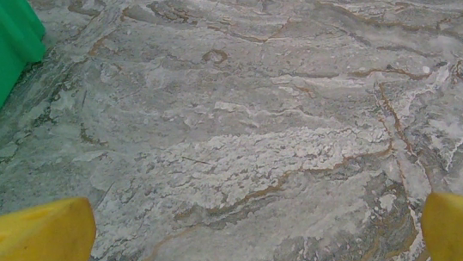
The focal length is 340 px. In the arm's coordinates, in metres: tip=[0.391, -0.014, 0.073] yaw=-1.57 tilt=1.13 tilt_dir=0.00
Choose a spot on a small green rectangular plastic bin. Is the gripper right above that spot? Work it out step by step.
Small green rectangular plastic bin: at (10, 27)
Spot straight below the gripper: (260, 259)
Offset right in the image ~ -0.127 m
Offset up in the image ~ 0.101 m
Image right, in the arm's axes = (cos(yaw), sin(yaw)) = (cos(-1.57), sin(-1.57)) = (0.001, -1.000)
Image up, in the arm's axes = (-sin(yaw), cos(yaw)) = (1.000, 0.001)
Move = offset right * image right + offset up * image up = -0.127 * (0.001, -1.000) + 0.101 * (1.000, 0.001) = (0.101, 0.127) m
Target = tip + move = (0.391, -0.014) + (0.101, 0.127) = (0.492, 0.113) m
Distance to move = sqrt(0.101**2 + 0.127**2) = 0.162 m
Lined up (within 0.02 m)? 0.162 >= 0.02, so no
